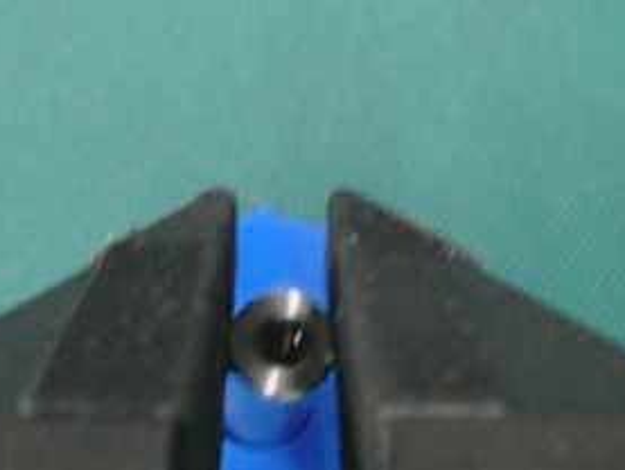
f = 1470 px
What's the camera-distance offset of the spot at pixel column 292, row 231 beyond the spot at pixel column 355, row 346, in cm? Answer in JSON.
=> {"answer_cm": 6.9}
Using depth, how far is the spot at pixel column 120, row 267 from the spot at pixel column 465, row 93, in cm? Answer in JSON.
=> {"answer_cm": 13.9}
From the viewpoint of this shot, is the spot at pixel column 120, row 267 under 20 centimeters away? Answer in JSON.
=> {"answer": true}
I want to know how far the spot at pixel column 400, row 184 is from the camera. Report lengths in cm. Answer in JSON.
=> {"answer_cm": 24.7}
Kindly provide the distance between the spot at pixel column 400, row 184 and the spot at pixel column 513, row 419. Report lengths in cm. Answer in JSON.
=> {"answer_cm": 15.4}
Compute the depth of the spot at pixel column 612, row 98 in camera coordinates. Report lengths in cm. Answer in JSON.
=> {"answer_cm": 25.7}
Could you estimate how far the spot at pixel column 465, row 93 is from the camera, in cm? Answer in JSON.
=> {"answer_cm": 25.5}
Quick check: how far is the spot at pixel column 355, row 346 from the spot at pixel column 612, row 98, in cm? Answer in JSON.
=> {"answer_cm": 14.5}
